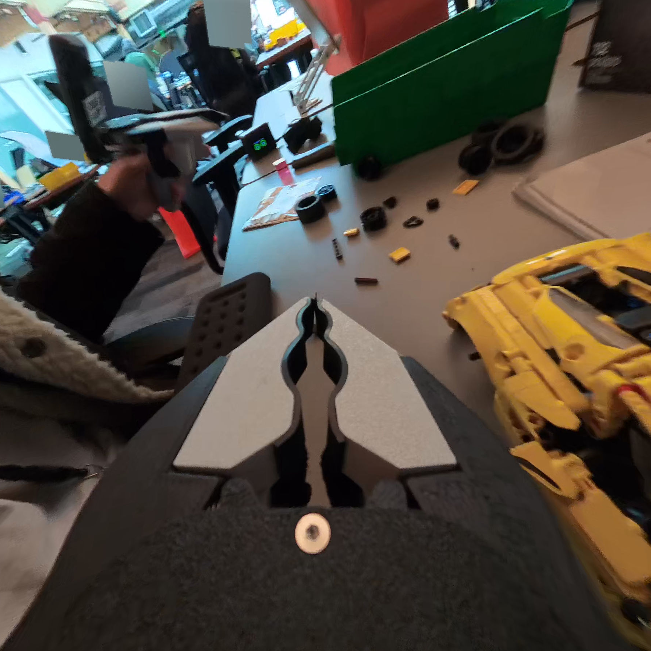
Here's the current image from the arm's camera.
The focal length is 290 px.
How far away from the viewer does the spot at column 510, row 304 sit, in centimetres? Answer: ~17 centimetres.
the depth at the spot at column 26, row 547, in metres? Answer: ~0.18 metres.
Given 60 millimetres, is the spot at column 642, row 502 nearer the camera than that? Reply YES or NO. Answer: NO.
